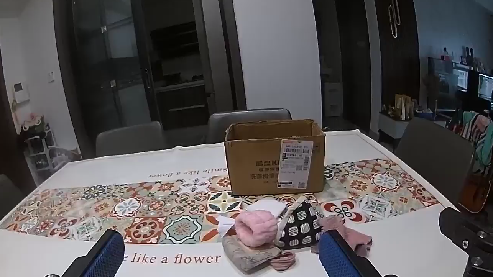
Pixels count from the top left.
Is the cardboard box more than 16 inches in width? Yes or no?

No

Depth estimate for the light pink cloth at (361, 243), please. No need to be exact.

14 inches

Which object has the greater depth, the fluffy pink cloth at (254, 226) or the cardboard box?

The cardboard box

